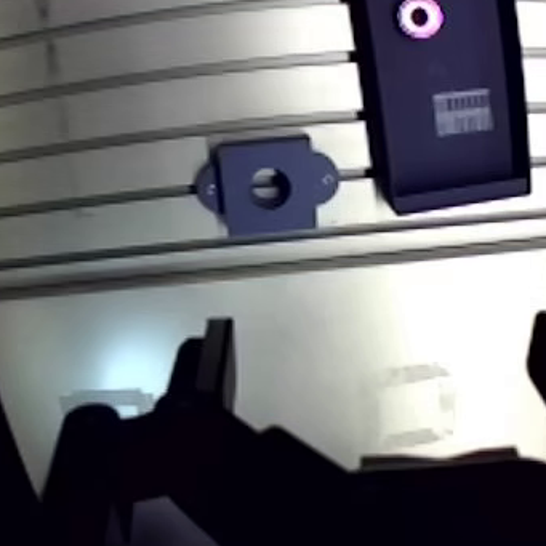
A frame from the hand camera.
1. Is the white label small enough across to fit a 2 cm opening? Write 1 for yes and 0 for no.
0
